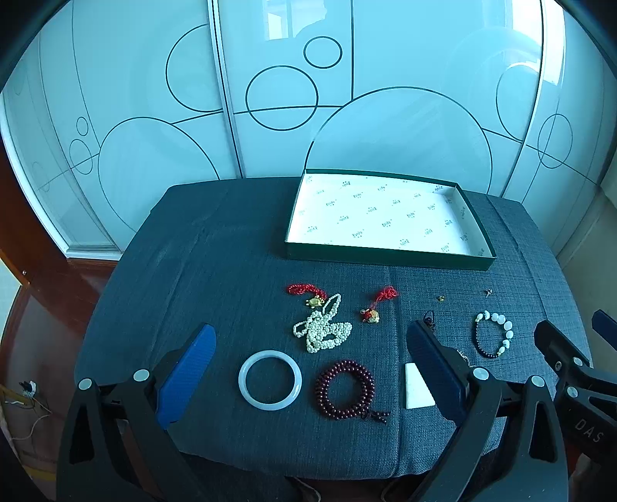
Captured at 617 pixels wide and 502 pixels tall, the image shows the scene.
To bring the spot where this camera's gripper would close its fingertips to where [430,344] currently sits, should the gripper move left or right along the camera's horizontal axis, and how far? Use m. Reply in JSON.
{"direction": "right", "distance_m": 0.050}

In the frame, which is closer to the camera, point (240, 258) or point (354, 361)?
point (354, 361)

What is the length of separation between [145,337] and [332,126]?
51.6cm

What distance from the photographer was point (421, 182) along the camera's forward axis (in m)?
0.434

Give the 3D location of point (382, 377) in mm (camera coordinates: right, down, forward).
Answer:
(79, 132, 230)

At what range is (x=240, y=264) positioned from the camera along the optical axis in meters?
0.344

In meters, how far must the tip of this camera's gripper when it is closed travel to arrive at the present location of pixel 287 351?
0.149

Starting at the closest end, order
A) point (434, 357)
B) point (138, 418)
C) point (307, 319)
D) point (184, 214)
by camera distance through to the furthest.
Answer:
point (138, 418) < point (434, 357) < point (307, 319) < point (184, 214)

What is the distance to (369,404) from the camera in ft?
0.682

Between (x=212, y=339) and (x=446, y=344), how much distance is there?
26.8cm

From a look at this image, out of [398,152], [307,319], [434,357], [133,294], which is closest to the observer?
[434,357]

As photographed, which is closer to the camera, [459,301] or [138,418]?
[138,418]

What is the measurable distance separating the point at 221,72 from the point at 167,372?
1.714 feet

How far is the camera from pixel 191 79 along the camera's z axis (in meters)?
0.353

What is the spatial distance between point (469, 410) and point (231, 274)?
1.083 ft

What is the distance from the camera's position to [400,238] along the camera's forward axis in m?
0.364

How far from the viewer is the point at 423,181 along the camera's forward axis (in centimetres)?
43.3

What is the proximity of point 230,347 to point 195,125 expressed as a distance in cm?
48.9

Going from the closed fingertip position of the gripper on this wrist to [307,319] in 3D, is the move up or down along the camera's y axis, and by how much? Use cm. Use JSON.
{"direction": "down", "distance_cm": 3.8}

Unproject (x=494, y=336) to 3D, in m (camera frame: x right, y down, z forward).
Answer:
(0.255, 0.109, 0.241)

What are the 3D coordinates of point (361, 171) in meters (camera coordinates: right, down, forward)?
(0.100, -0.173, 0.443)

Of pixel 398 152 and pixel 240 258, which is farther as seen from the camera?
pixel 398 152

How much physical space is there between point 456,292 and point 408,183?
25.1 cm

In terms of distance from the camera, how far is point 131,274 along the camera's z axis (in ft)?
1.114

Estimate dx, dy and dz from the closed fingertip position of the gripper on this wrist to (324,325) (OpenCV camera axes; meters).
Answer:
(0.016, 0.045, 0.141)

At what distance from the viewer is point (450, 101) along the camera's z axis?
0.352m

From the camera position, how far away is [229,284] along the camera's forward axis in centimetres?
32.1
